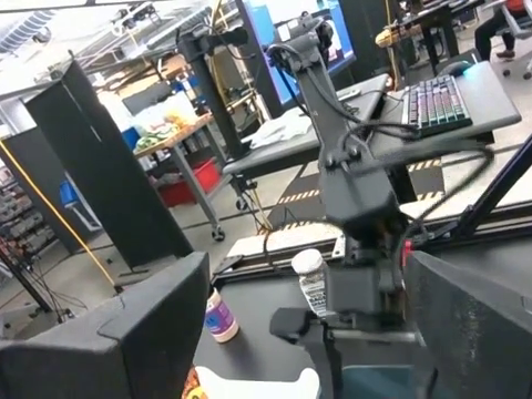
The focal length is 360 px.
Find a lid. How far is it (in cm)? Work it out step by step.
Location: (308, 259)
Opposite edges: (294, 268), (321, 254)
Size in pixels = √((321 - 294)² + (268 - 254)²) = 30 px
True size ≈ 4.5 cm
Distance from the camera = focal length × true size / size in pixels = 360 × 4.5 / 30 = 54.0 cm
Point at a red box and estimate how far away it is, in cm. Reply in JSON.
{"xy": [175, 193], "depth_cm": 336.7}
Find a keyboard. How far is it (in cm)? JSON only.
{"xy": [436, 112], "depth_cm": 90.5}
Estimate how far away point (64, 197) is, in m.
4.095
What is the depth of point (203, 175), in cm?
334.9
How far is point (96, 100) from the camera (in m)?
2.554
